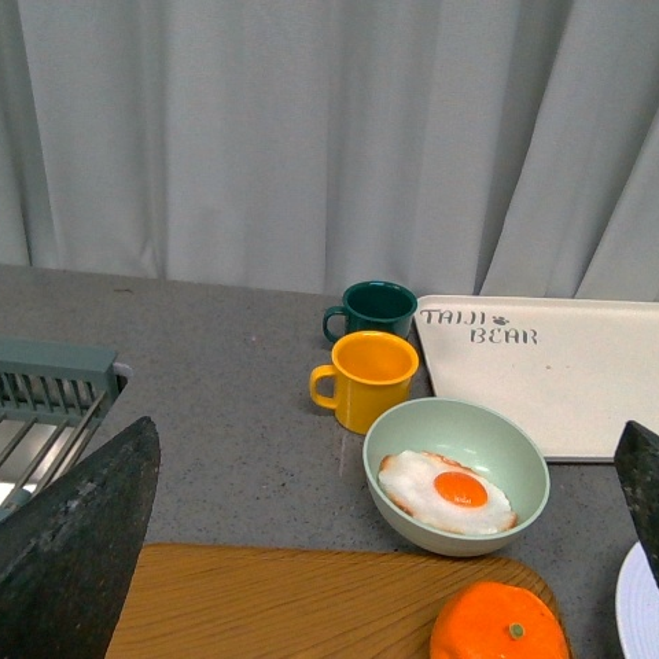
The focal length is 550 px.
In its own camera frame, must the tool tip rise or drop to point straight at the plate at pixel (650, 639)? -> Down
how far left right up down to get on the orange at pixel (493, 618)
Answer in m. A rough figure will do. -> Right: 0.08m, then down: 0.21m
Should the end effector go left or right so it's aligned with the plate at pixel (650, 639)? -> Right
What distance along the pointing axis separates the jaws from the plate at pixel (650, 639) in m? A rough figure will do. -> 0.11m
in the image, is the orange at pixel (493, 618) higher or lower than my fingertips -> Lower
